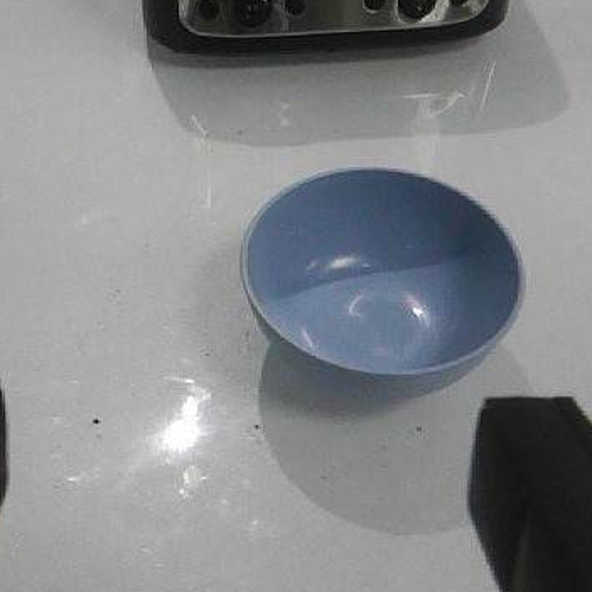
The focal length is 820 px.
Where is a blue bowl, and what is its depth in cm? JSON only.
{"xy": [382, 280], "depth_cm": 45.3}
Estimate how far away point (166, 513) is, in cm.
37.0
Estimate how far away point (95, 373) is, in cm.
42.2
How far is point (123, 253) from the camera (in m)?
0.481
